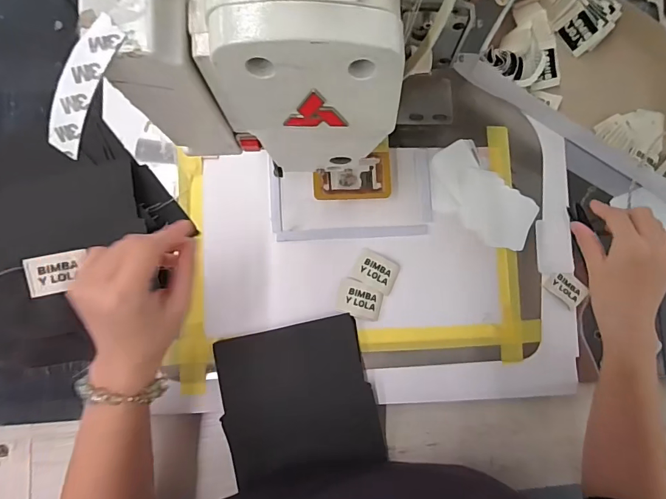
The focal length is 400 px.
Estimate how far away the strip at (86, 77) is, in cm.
19.0
